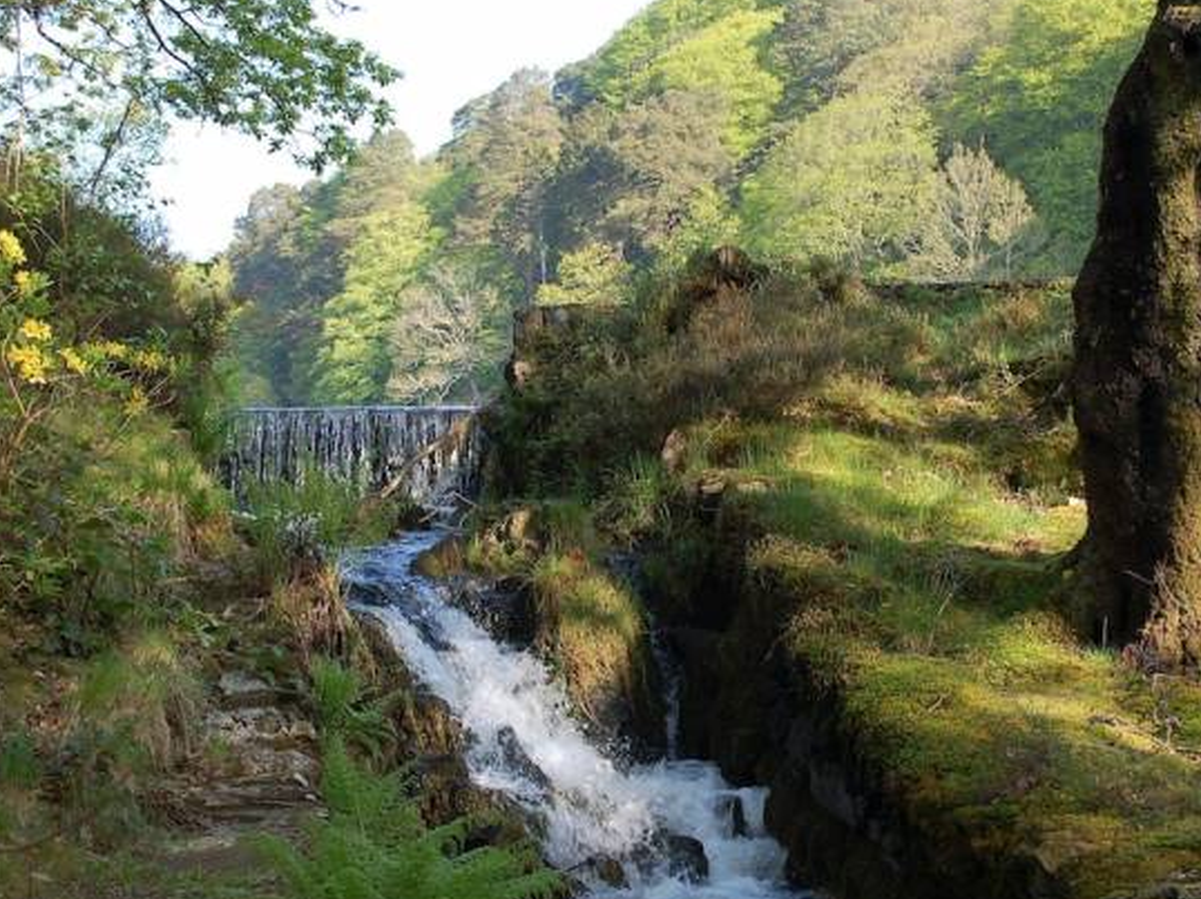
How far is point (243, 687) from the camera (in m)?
6.152
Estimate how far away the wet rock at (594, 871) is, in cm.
652.3
